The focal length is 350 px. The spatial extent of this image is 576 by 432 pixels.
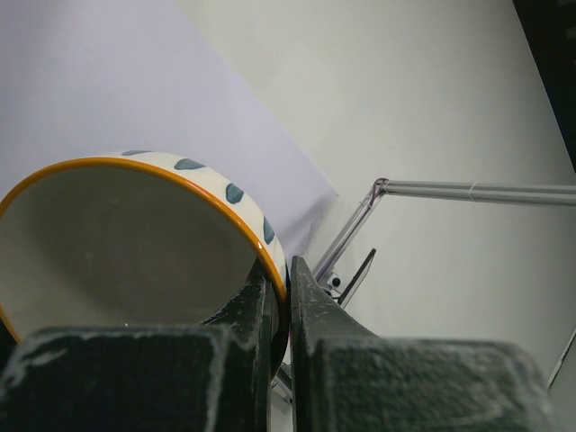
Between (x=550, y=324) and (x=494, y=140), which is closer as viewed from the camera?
(x=494, y=140)

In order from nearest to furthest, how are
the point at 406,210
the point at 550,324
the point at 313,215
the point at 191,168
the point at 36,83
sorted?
the point at 191,168, the point at 36,83, the point at 313,215, the point at 406,210, the point at 550,324

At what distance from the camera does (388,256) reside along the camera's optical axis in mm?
1001

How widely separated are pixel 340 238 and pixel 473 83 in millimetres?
718

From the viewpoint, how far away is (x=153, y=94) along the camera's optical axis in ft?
2.189

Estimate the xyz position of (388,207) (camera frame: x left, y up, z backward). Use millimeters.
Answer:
(-281, 30, -978)

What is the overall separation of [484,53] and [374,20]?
1.482 feet

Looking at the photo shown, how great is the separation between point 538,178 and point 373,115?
0.846 metres

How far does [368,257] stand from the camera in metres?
0.702

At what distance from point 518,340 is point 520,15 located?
1208 mm

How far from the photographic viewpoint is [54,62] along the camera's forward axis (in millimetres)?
598

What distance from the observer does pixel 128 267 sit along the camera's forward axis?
6.40 inches

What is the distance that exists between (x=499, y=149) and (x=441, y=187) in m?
0.713

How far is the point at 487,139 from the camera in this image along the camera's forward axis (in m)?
1.153

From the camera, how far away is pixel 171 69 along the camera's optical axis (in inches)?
26.59

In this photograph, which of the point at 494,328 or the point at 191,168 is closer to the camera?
the point at 191,168

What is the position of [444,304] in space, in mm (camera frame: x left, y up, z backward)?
(-515, -283, -1149)

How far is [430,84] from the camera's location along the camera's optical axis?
3.282 ft

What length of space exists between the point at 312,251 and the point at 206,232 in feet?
2.424

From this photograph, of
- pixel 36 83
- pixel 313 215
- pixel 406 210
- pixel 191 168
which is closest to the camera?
pixel 191 168

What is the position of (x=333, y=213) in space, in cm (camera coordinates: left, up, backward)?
(-11.8, 1.2, -89.9)

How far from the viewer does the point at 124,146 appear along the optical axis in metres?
0.657

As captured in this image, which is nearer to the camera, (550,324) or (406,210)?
(406,210)
